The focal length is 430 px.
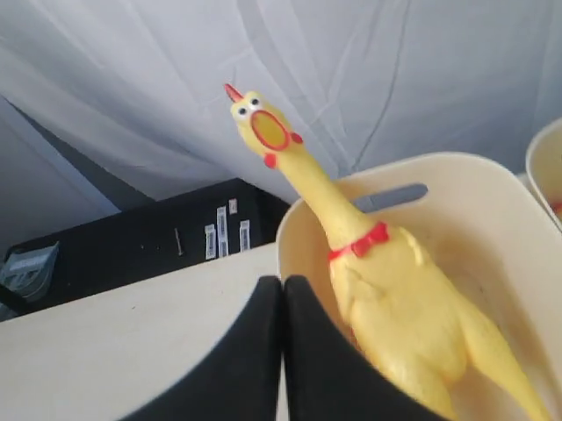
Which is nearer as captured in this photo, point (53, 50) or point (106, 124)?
point (53, 50)

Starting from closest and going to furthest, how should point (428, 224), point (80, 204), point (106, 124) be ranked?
point (428, 224)
point (106, 124)
point (80, 204)

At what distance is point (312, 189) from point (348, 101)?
24.1 cm

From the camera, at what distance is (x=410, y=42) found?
47.1 cm

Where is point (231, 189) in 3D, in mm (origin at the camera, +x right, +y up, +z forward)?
(-94, 4, 834)

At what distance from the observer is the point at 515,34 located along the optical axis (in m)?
0.472

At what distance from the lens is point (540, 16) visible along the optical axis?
1.503 feet

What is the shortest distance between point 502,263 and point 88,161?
2.207 feet

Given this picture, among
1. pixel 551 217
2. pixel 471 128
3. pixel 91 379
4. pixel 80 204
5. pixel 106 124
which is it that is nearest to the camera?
pixel 551 217

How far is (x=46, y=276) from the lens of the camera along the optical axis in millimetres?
828

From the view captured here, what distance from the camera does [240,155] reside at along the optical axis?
2.017 feet

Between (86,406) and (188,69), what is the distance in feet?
1.220

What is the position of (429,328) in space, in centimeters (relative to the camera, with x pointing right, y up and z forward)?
(10.2, -9.4, 29.6)

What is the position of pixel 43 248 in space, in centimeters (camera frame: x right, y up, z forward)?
(-46.8, -11.4, 86.4)

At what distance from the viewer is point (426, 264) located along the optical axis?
1.028 ft

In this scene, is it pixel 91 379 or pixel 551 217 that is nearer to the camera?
pixel 551 217

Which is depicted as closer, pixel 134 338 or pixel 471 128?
pixel 134 338

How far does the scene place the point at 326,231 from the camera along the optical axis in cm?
32.9

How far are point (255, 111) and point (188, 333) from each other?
0.888ft

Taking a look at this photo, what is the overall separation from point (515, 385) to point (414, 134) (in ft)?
1.145

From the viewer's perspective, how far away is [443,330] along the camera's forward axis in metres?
0.297

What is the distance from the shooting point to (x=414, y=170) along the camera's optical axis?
1.115 feet

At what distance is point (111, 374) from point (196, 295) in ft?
0.382
